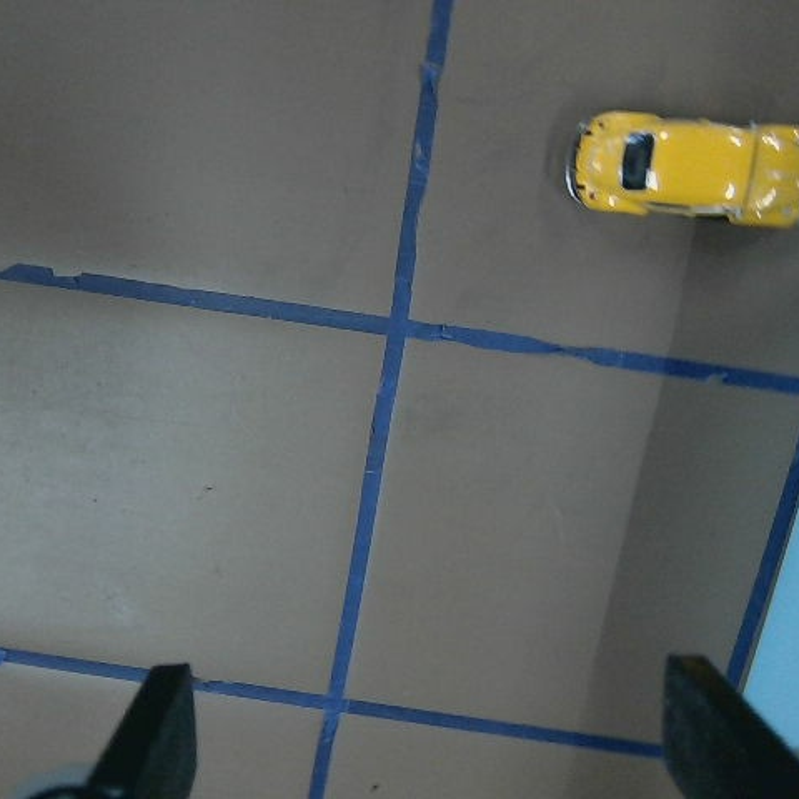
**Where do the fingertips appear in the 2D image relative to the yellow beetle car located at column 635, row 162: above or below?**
below

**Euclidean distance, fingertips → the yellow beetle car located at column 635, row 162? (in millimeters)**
300 mm

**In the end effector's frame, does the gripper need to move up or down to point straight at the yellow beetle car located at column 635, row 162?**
up

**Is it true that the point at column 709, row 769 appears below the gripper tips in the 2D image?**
yes

